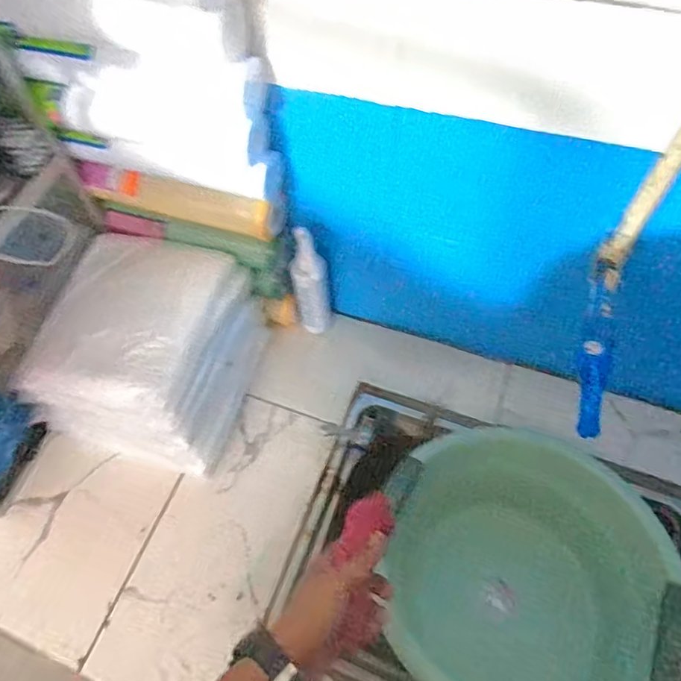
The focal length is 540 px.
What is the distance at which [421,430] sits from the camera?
0.812 metres

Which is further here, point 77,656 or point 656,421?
point 656,421

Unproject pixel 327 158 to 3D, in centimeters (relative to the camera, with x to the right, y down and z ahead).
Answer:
(-1.6, -23.0, 66.3)

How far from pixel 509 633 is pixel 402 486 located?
207 mm

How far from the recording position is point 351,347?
2.964 feet

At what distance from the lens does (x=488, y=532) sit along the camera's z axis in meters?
0.731

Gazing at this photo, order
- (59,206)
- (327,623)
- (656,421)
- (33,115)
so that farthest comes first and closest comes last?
1. (656,421)
2. (59,206)
3. (33,115)
4. (327,623)

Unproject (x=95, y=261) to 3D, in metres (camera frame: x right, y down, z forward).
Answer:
(-0.360, -0.117, 0.770)

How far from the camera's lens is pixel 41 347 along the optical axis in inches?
28.07

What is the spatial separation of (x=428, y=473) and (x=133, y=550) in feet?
1.372

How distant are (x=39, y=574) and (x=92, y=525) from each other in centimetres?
8.8

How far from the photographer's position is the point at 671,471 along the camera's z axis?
32.44 inches

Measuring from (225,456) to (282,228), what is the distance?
1.125 feet

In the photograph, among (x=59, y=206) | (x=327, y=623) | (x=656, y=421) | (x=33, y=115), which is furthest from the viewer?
(x=656, y=421)

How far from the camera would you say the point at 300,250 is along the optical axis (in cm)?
74.4

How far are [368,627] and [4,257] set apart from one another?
1.979 feet

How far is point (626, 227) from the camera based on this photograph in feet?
1.803

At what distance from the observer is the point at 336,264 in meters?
0.795

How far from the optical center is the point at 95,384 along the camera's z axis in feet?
2.267

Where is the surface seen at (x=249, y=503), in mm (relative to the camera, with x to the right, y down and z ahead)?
(-130, 231, 774)

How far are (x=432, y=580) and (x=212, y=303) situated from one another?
17.96 inches

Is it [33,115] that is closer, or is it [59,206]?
[33,115]

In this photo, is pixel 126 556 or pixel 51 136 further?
pixel 126 556
